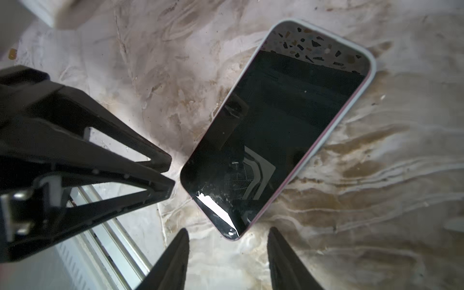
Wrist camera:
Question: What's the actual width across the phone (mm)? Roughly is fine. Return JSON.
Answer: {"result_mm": 78}

